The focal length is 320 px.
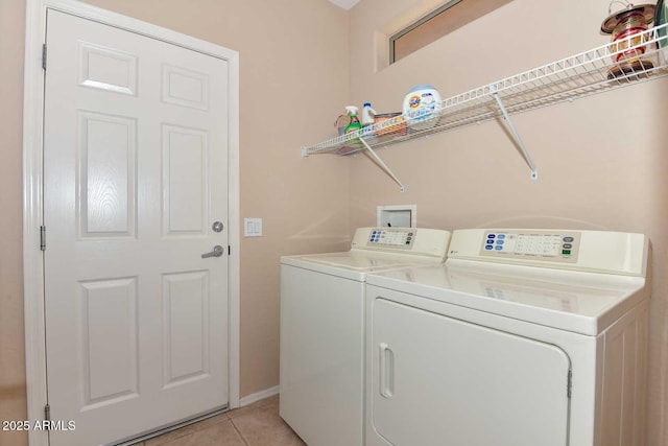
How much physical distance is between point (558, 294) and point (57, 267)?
79.1 inches

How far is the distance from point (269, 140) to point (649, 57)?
1.81 m

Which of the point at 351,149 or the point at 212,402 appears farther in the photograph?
the point at 351,149

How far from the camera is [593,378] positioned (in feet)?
2.20

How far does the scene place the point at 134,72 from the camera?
5.44ft

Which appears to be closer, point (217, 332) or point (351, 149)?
point (217, 332)

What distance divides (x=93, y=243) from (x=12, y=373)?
24.8 inches

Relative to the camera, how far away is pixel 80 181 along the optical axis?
60.6 inches

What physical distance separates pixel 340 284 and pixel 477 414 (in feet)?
2.12

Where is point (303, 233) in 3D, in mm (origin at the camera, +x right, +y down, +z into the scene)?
(-220, 75, 2271)

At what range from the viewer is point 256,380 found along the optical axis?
2057mm

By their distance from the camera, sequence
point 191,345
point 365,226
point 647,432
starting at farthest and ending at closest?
1. point 365,226
2. point 191,345
3. point 647,432

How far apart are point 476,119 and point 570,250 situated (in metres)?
0.81

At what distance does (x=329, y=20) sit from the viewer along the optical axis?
2412 millimetres

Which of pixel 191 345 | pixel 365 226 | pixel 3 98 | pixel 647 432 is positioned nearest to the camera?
pixel 647 432

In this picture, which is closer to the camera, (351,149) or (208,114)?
(208,114)

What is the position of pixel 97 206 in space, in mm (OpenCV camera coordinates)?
(-1173, -83, 1576)

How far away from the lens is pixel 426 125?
171 cm

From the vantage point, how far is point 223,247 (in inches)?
76.0

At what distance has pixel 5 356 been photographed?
1388 millimetres

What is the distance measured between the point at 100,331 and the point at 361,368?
4.30 ft

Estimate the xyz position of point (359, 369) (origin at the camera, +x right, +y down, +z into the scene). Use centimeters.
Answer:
(10, 57, 125)

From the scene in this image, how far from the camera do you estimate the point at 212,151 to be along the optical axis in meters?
1.89
